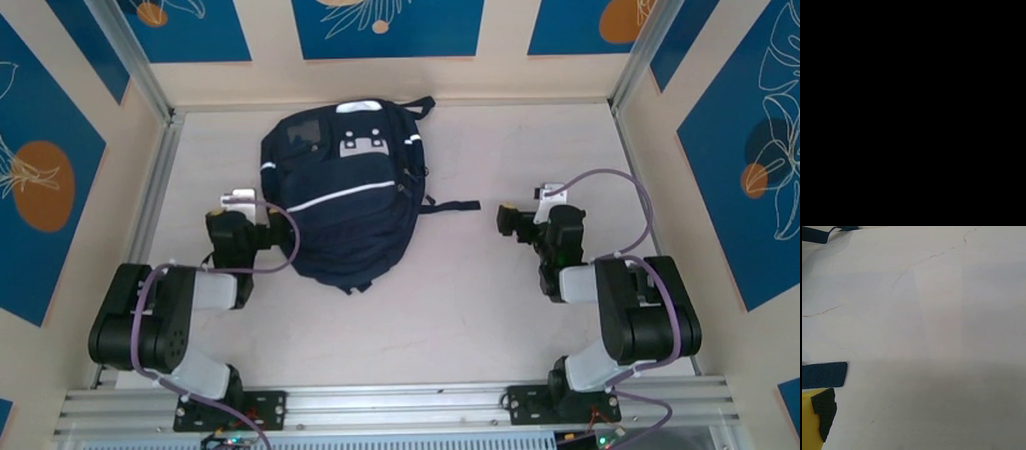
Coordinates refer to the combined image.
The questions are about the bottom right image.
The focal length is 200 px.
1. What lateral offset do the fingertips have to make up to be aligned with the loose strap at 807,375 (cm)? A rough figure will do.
The horizontal offset in the image from the tool tip to the loose strap at 807,375 is 12 centimetres left.
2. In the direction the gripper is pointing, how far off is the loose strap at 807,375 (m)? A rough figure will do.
Along the gripper's pointing direction, the loose strap at 807,375 lies ahead of the fingertips by 0.08 metres.
